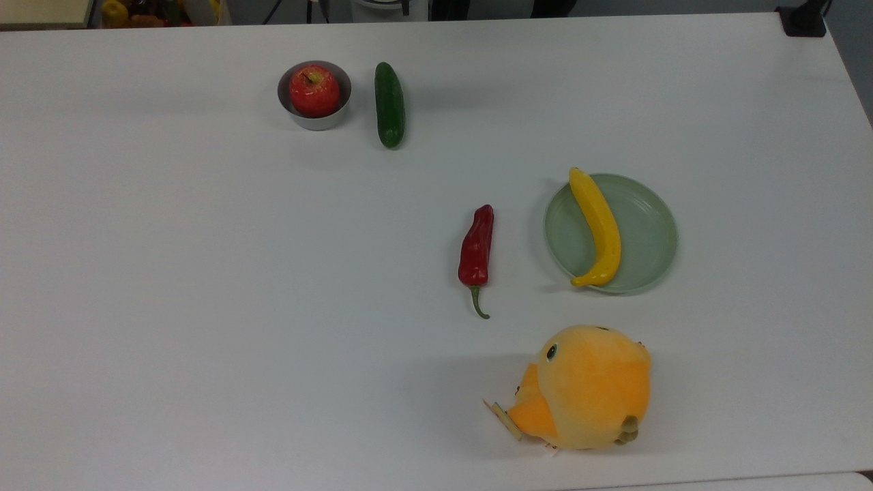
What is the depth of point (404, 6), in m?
0.693
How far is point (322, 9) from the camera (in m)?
0.696
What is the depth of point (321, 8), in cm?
69.4
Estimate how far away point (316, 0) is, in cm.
68.8
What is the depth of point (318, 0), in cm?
68.8
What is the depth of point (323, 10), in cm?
69.8
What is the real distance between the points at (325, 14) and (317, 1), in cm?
1.9
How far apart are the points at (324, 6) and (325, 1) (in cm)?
0.6
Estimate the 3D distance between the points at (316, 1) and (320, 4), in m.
0.006
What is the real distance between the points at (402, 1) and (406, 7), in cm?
1.1
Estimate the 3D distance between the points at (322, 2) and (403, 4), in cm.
9.1
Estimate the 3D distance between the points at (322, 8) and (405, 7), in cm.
9.5
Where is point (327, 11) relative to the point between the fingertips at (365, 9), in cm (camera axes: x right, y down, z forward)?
-4.3, 0.5, -0.9
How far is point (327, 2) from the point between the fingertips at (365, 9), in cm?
4.4
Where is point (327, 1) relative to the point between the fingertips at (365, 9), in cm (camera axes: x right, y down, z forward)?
-4.3, -0.6, -0.8
